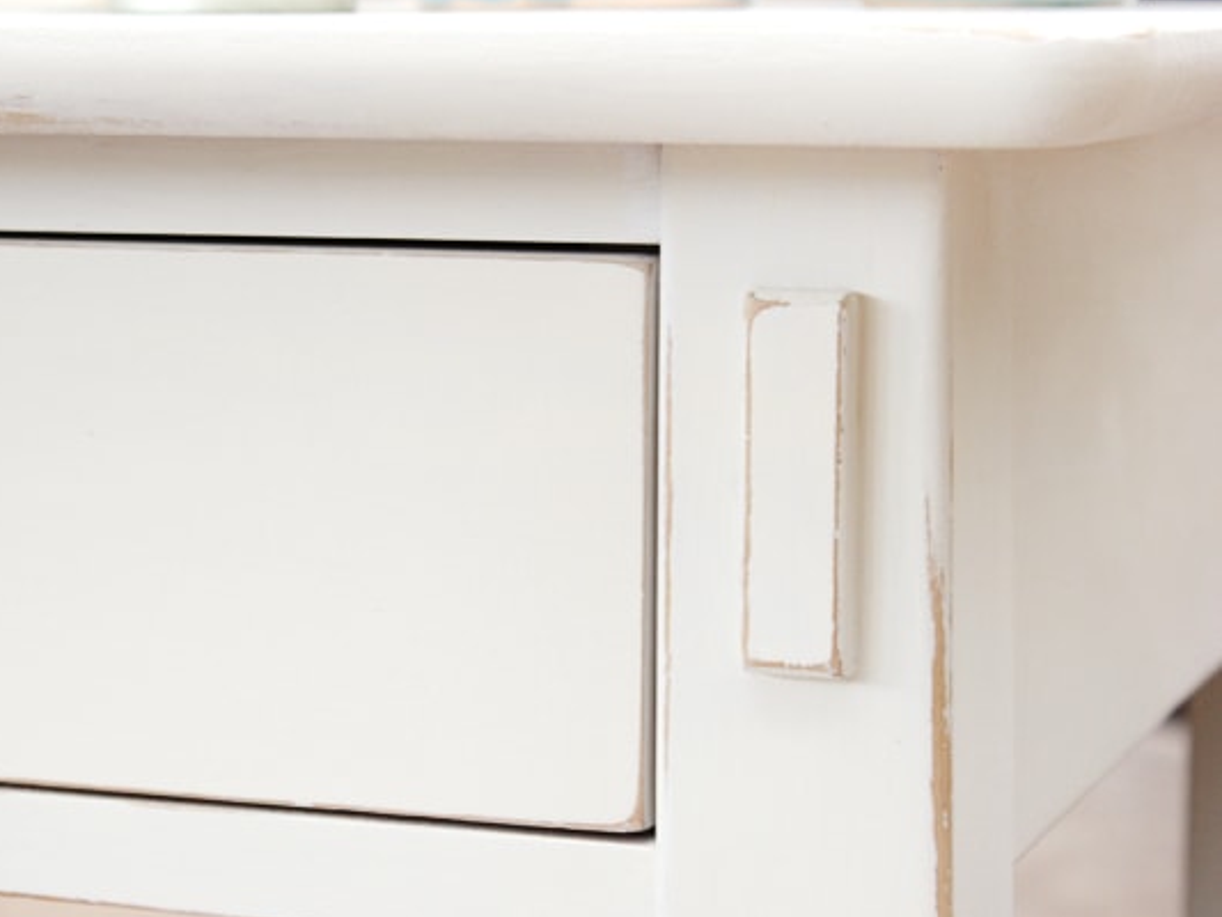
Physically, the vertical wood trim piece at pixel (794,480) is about 7 centimetres in length.
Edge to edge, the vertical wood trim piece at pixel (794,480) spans 2 centimetres.
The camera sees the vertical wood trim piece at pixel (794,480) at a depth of 61 centimetres.
